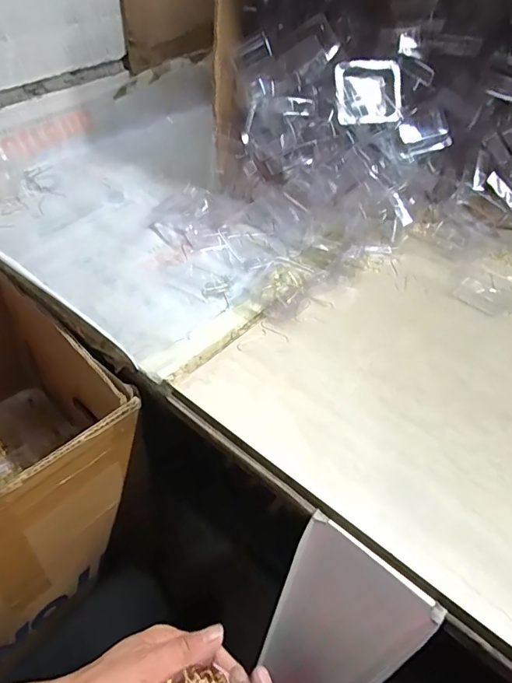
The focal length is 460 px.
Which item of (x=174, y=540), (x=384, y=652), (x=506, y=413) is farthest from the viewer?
(x=174, y=540)

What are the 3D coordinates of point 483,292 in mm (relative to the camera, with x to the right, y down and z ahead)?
(299, -64, 606)

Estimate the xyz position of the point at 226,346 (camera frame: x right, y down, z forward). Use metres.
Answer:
(-0.034, 0.006, 0.519)

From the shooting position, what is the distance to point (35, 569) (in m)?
0.504

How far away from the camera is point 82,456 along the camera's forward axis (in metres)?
0.464

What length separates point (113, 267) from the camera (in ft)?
1.934

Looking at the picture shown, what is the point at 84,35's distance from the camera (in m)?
0.732

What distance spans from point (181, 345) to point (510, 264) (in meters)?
0.484

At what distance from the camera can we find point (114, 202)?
0.699 metres

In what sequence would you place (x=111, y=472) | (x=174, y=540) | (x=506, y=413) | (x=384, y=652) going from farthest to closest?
(x=174, y=540)
(x=111, y=472)
(x=506, y=413)
(x=384, y=652)

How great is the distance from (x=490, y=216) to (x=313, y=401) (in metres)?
0.454

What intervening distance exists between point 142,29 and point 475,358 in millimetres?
784

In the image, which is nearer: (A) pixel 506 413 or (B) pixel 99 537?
(A) pixel 506 413

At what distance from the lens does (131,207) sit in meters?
0.708

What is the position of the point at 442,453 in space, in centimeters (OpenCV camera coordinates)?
(17.5, 10.6, 43.3)

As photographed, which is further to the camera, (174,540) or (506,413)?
(174,540)

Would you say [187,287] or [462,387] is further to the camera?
[187,287]

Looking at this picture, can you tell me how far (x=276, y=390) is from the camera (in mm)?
480

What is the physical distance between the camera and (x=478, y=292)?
23.82 inches

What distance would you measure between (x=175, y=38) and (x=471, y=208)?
2.036 feet

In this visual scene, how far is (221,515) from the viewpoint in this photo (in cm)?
109.2

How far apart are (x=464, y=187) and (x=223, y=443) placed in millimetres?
549

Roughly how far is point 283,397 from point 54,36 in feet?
2.161
